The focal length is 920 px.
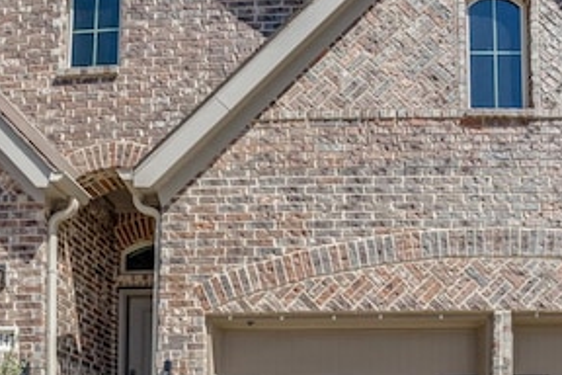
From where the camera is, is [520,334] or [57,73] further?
[57,73]

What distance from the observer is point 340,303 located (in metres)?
8.64

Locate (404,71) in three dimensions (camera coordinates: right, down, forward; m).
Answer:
(1.19, -1.12, 9.09)

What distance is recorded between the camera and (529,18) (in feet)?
30.4

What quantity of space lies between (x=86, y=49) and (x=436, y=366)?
571 cm

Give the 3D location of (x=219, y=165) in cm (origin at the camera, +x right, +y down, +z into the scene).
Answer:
(-60, -21, 888)

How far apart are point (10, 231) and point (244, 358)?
270 cm

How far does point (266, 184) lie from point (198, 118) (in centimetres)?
91

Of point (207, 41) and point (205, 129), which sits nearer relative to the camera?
point (205, 129)

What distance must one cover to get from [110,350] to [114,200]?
1862mm

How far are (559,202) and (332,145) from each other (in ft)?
7.26

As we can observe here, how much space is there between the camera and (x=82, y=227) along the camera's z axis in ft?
34.0

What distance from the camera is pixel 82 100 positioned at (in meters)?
11.0

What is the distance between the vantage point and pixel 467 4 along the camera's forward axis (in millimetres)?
9325

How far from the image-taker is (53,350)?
9.12 meters

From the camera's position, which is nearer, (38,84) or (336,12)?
(336,12)

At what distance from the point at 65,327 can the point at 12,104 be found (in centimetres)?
291

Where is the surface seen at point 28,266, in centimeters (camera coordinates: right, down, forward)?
(-255, 80, 913)

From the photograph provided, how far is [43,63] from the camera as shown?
36.3 ft

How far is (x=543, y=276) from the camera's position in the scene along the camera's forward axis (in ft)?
28.7

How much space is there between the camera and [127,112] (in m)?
10.9
